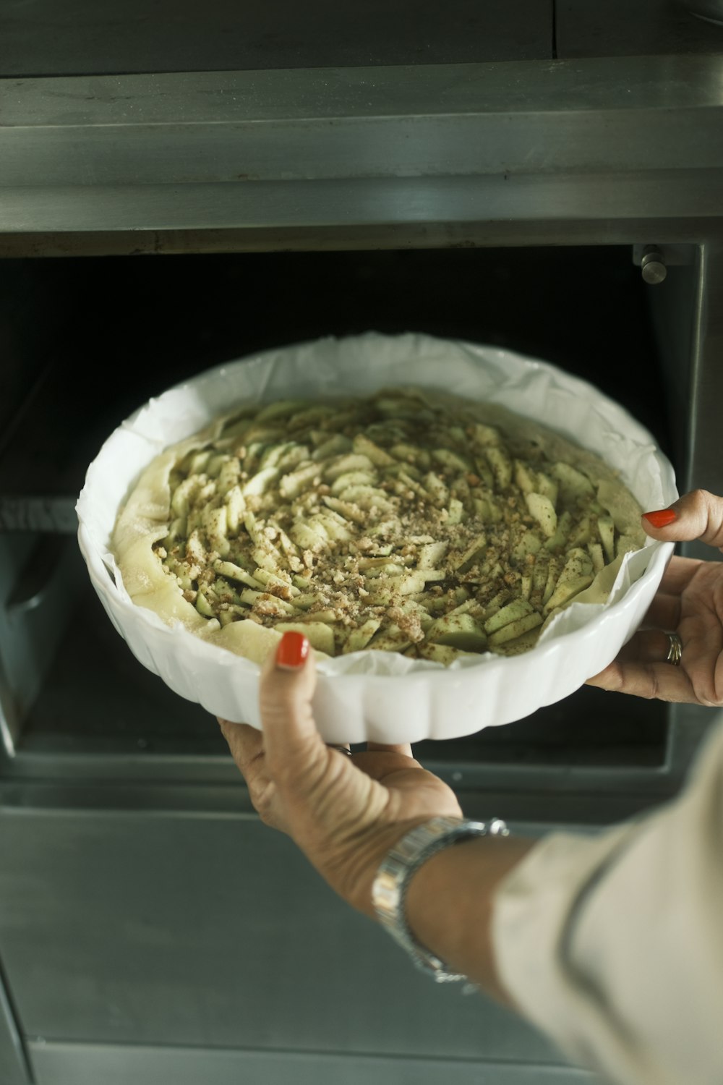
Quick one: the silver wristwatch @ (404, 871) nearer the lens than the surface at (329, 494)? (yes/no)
Yes.
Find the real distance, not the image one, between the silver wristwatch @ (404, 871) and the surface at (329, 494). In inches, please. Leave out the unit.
10.5
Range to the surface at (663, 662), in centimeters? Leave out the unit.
84.5
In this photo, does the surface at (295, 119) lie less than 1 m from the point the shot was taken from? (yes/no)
Yes.
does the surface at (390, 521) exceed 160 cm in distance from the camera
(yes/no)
No.
